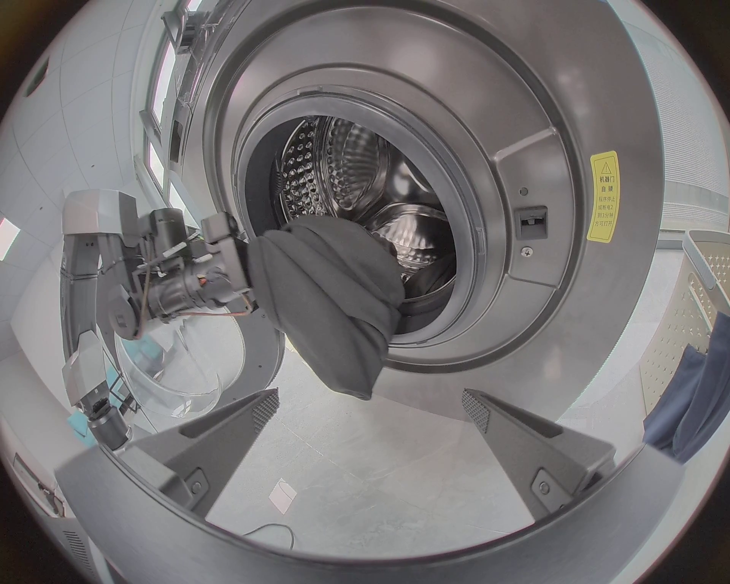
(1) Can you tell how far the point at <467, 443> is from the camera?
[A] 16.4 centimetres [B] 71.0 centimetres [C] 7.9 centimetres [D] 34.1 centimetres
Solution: D
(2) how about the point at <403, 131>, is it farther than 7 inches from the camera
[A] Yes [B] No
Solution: B
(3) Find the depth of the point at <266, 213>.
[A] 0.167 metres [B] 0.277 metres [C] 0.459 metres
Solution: B
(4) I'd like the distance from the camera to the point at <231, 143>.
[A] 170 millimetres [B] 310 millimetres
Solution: A
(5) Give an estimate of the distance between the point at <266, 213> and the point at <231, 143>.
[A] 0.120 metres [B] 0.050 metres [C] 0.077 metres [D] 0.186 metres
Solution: A
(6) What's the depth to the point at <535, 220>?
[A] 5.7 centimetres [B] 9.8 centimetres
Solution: B
